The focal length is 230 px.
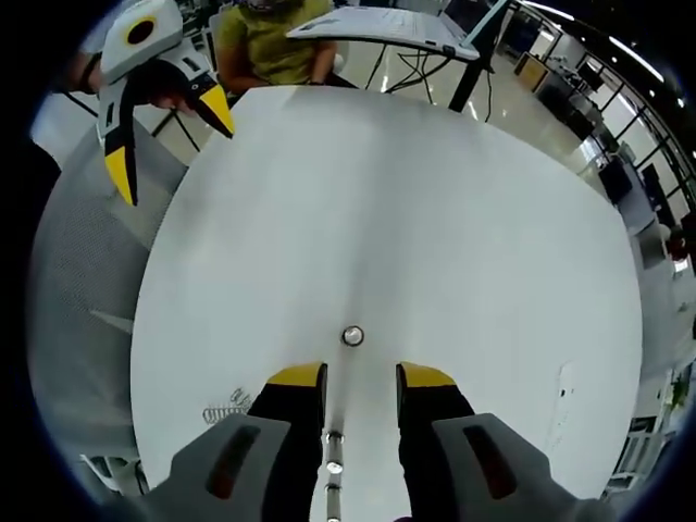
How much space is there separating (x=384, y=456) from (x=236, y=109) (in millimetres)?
540

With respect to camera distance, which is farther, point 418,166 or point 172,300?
point 418,166

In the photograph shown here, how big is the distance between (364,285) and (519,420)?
10.32 inches

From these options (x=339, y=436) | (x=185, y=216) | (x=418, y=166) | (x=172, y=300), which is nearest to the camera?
(x=339, y=436)

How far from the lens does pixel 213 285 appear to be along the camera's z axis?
0.204 meters

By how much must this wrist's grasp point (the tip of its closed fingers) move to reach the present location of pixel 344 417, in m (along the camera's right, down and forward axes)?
(-0.017, 0.077, 0.053)

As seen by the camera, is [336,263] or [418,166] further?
[418,166]

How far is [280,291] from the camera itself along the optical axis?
210mm

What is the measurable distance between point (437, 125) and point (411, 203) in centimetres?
19.1

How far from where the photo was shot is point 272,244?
0.225m

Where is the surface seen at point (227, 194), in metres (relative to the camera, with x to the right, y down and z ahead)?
(-0.158, -0.087, 0.239)

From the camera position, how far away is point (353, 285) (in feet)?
0.721

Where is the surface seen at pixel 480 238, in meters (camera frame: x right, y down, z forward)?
(0.150, -0.033, 0.254)

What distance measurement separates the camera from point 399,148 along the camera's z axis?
0.288 metres

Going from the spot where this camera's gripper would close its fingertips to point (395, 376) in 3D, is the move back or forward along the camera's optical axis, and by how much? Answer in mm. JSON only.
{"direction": "forward", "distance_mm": 70}

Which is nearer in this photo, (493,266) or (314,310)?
(314,310)

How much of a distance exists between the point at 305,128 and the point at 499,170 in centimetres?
31.4

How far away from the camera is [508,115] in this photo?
1741 mm

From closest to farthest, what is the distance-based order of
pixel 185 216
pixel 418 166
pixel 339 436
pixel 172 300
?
pixel 339 436 < pixel 172 300 < pixel 185 216 < pixel 418 166

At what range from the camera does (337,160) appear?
26.9 centimetres

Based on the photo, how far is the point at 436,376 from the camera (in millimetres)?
86

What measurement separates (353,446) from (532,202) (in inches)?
16.61

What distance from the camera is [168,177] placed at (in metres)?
0.228

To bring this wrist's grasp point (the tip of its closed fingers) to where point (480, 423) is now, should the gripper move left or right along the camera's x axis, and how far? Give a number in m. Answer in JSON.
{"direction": "right", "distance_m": 0.033}

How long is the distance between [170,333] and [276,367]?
0.131m

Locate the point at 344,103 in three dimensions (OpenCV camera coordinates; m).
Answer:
(-0.023, -0.269, 0.315)

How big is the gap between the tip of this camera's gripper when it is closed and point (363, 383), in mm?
80
